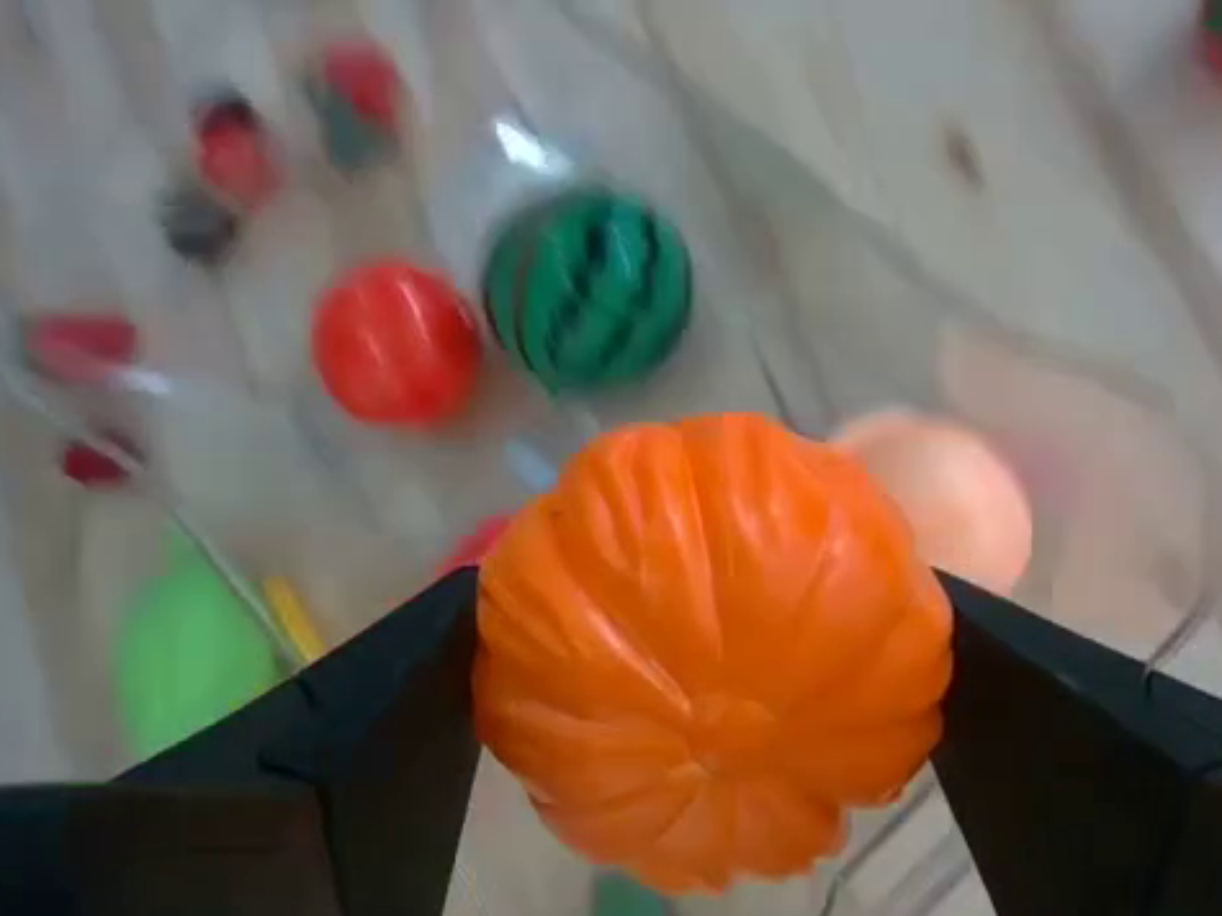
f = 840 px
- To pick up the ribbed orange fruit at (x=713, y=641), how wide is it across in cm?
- 4.8 centimetres.
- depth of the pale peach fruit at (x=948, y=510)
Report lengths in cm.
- 20.8 centimetres.
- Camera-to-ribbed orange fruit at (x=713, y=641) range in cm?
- 7.9 centimetres.
